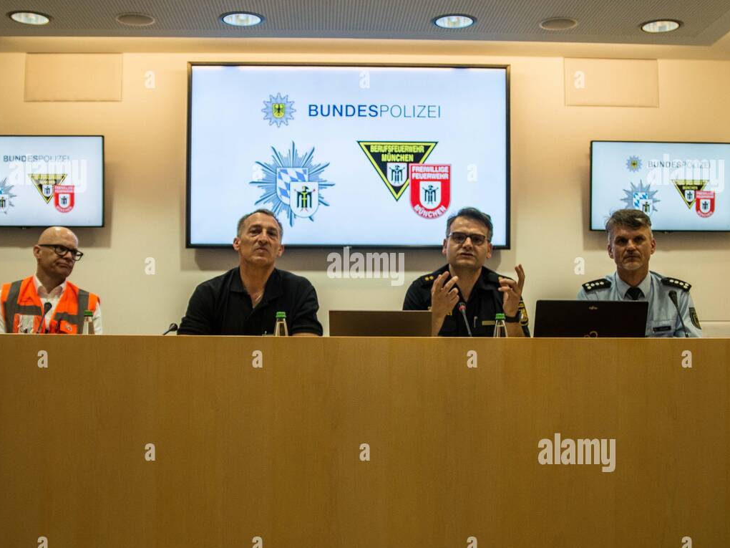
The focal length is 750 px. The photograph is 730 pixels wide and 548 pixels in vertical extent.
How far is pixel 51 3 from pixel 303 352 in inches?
94.6

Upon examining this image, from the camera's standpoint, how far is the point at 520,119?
14.2 ft

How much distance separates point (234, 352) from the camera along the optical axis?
188 cm

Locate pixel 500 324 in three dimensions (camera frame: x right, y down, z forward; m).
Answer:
(0.42, 0.16, 2.33)

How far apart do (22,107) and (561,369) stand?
3.60 metres

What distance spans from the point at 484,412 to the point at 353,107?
2696 millimetres

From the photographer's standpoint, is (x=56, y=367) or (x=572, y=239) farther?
(x=572, y=239)

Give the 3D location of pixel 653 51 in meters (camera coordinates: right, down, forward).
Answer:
(1.61, -1.24, 4.24)

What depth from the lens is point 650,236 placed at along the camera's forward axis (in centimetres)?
317

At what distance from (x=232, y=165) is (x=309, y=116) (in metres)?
0.51

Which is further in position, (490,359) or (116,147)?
(116,147)

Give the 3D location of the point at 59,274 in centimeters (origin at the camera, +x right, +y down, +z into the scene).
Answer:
(-144, 0, 354)

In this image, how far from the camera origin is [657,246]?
4.35 m

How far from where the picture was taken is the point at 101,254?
4.25 meters

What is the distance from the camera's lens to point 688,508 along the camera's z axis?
182 cm

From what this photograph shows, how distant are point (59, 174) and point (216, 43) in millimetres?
1132

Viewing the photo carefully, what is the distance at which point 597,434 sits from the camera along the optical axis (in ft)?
6.06

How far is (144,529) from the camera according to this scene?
181 centimetres

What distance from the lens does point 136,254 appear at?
4254 mm

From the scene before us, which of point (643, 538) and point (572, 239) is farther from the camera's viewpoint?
point (572, 239)

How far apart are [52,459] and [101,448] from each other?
4.8 inches
